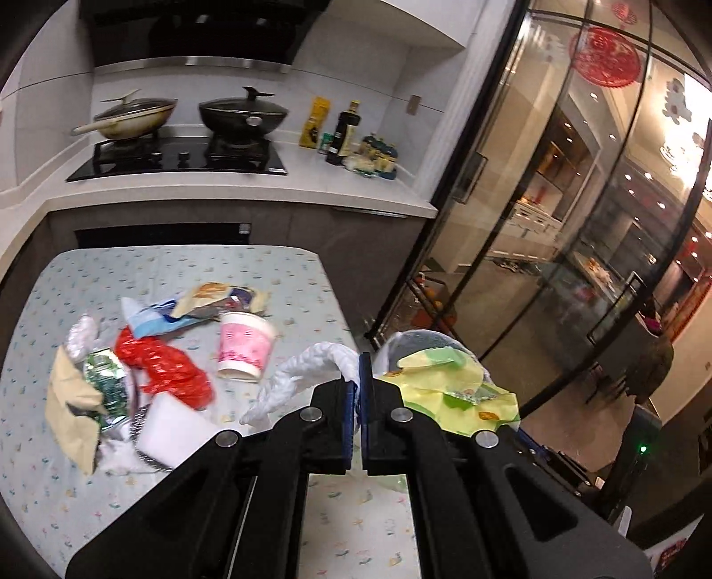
Estimate the camera's range to the pink paper cup at (244, 347). I need it in cm. 32.4
For my depth test, please say which of the crumpled red bag at (163, 366) and the white foam block at (173, 428) is the farther object. crumpled red bag
Find the depth of the surface at (389, 422). I need it in cm. 7.6
Tell which is farther away: the surface at (403, 165) or the surface at (515, 155). surface at (403, 165)
Work out whether the surface at (583, 350) or the surface at (547, 285) is the more distant one. surface at (547, 285)
Can you tell if the surface at (454, 265) is closer to the camera than the surface at (318, 232)? (Y/N) N
